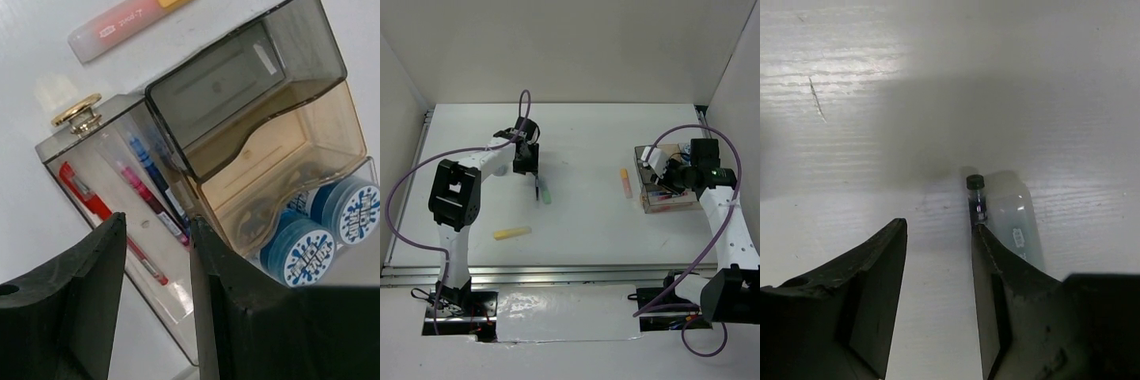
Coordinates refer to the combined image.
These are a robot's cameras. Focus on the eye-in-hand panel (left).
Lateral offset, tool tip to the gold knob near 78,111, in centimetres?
Estimate: 5.7 cm left.
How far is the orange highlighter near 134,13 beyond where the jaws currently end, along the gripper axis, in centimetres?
About 19.5 cm along the axis.
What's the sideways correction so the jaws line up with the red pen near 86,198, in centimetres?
My estimate is 6.4 cm left.
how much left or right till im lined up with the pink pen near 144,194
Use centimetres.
It comes to 1.8 cm left.
